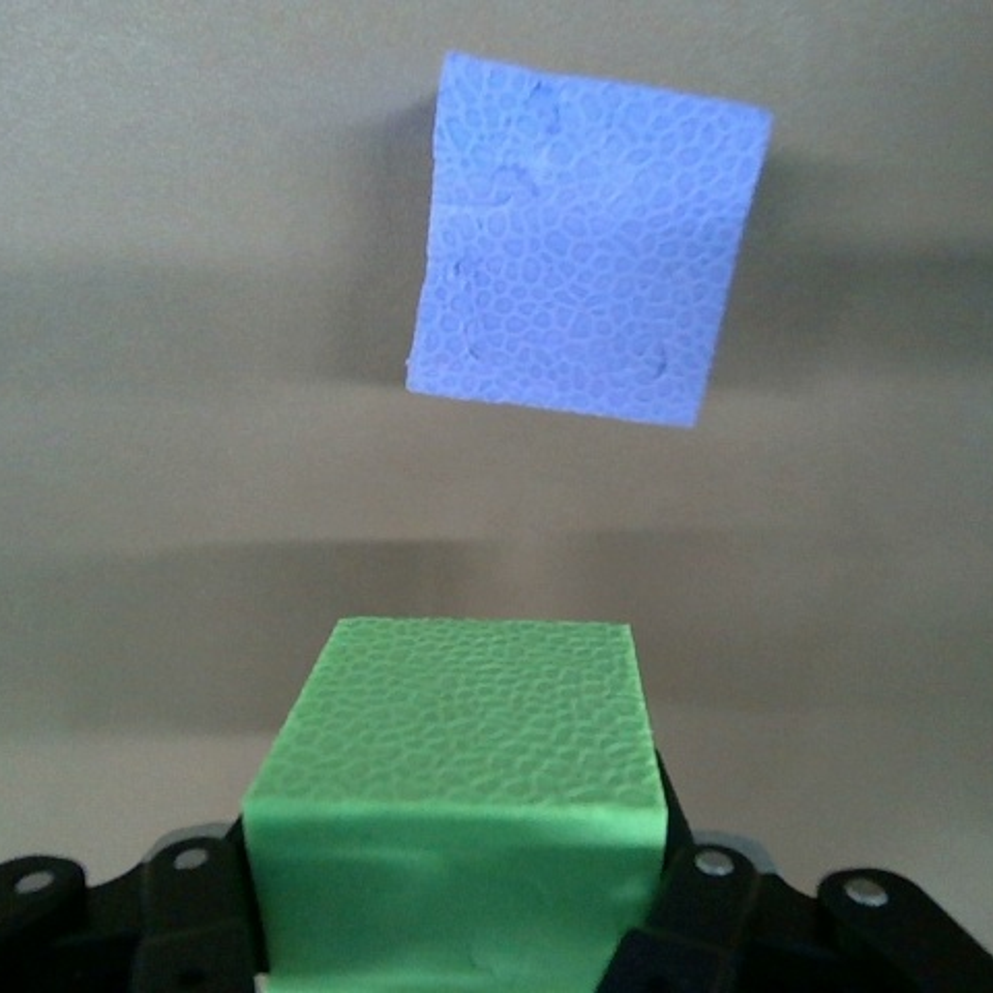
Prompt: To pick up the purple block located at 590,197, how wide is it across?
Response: about 55 millimeters

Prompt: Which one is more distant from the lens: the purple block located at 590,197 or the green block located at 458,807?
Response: the purple block

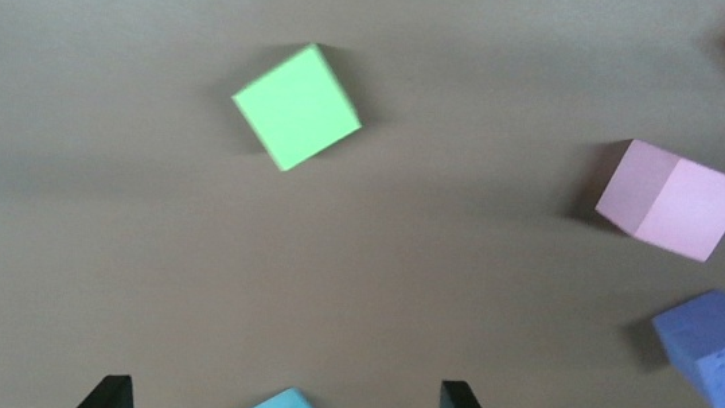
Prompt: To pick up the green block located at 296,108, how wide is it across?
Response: about 63 millimeters

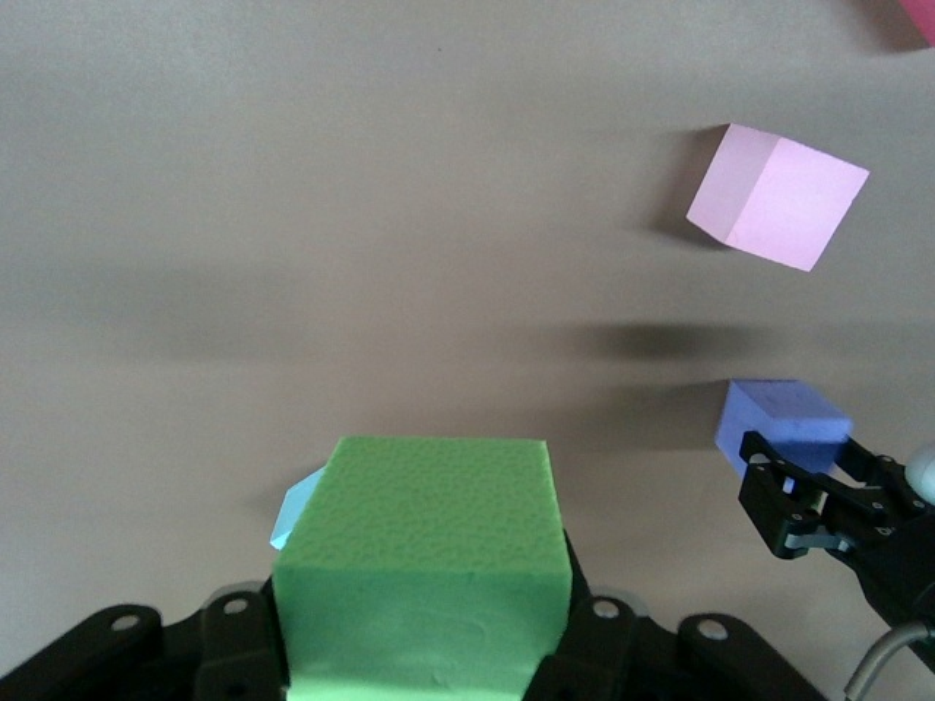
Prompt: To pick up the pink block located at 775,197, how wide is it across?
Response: about 80 millimeters

